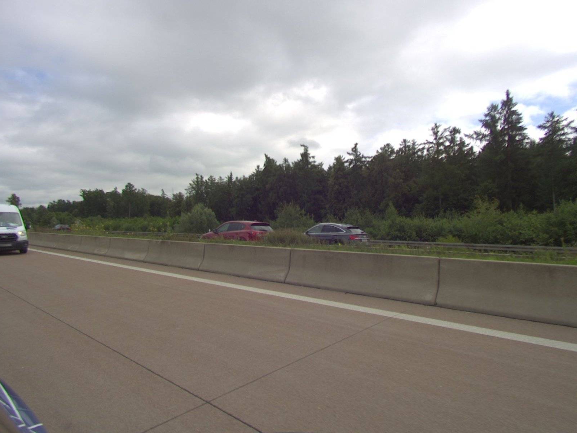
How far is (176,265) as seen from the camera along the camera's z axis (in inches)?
454

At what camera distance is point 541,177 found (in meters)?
74.1

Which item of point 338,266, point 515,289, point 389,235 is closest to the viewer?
point 515,289

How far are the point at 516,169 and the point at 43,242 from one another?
84420mm

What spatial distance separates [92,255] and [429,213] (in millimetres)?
73206

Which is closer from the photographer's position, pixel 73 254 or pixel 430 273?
pixel 430 273

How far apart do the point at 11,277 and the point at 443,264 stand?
11.0 m

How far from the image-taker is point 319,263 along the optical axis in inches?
313

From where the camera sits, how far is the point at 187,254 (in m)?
11.5

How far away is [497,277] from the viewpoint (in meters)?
5.62

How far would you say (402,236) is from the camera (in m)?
14.9

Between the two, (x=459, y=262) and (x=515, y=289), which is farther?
(x=459, y=262)

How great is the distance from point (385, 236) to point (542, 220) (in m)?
36.4

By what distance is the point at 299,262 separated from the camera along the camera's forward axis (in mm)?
8367

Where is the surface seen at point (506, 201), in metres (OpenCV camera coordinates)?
(45.92, -3.13, 75.29)

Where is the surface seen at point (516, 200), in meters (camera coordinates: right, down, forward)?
(47.81, -3.16, 75.16)

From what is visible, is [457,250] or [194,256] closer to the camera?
[457,250]

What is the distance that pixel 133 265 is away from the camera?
12.4m

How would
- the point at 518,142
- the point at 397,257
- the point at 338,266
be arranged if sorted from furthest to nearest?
the point at 518,142 → the point at 338,266 → the point at 397,257

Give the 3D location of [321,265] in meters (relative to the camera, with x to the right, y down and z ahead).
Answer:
(0.72, 1.05, 7.91)

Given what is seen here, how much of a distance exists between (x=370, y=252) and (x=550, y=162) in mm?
76947

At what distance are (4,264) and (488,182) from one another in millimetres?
80362

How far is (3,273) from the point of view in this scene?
10.7 meters
